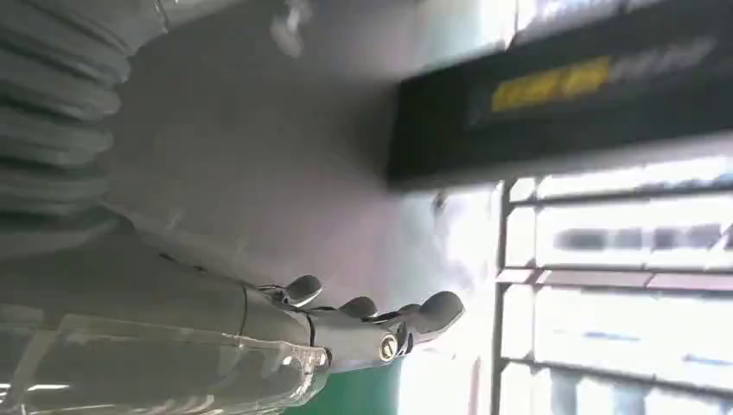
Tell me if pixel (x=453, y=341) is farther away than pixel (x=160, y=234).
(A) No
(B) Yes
(B) Yes

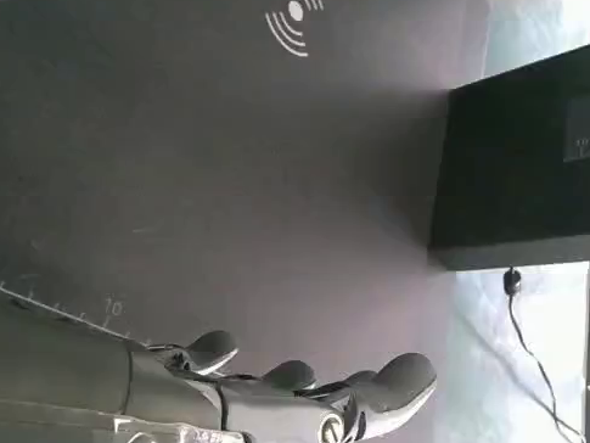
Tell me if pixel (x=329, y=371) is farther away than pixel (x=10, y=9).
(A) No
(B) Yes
(B) Yes

